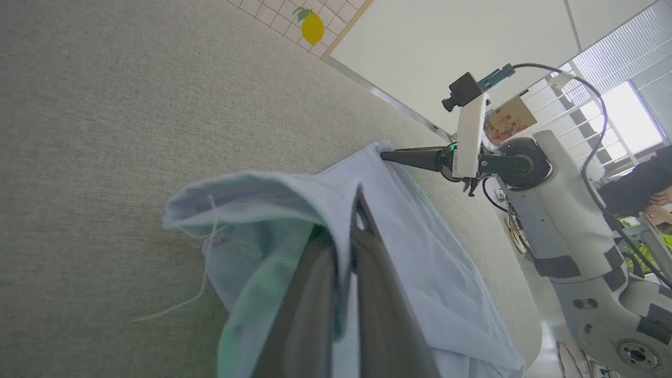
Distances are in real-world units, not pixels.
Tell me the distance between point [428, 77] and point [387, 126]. 105.8 centimetres
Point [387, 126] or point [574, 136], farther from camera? point [574, 136]
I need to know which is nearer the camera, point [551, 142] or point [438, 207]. point [551, 142]
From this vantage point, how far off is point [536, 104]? 291.8 centimetres
